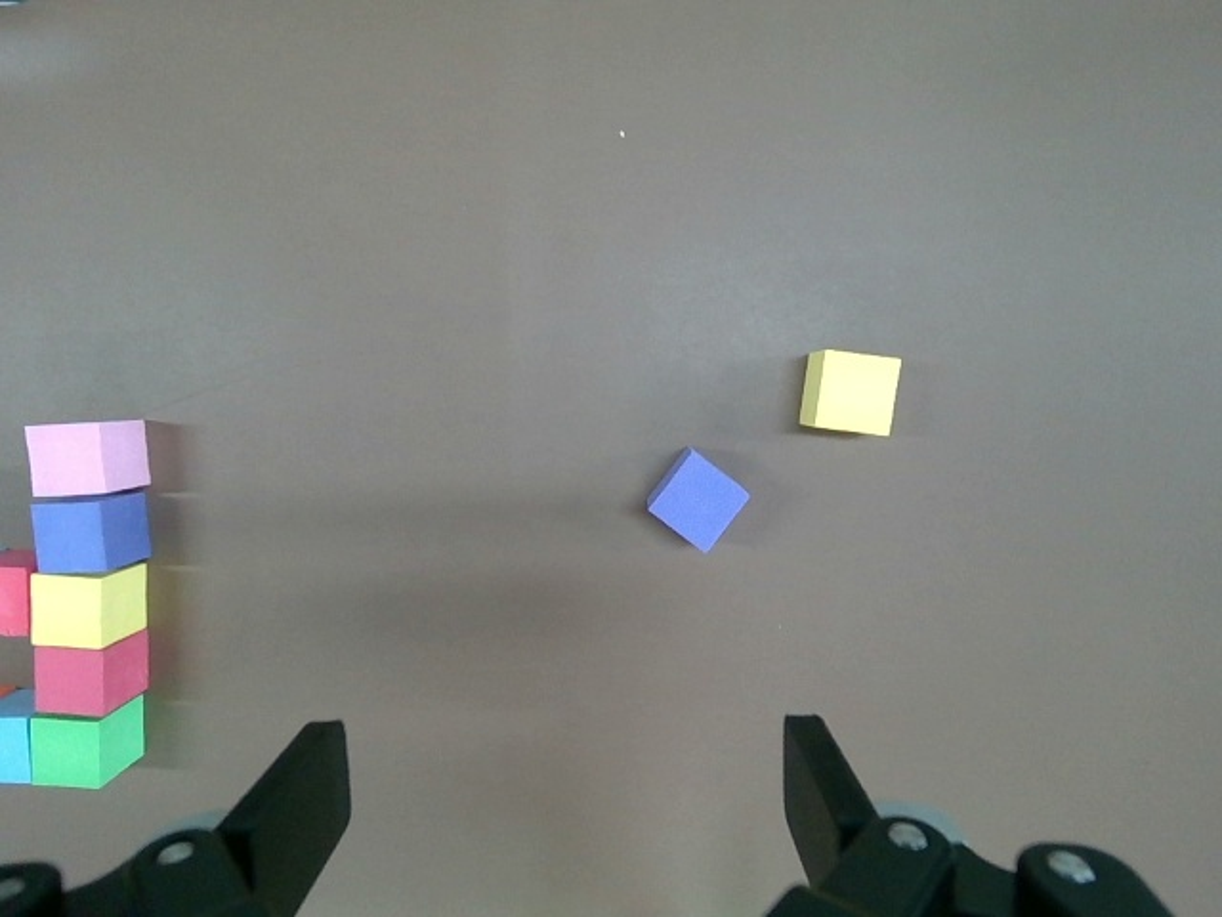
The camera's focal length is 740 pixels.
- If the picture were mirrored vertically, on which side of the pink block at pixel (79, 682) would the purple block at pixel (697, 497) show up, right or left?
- Right.
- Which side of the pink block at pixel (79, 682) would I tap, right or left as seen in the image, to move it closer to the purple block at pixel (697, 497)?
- Left.
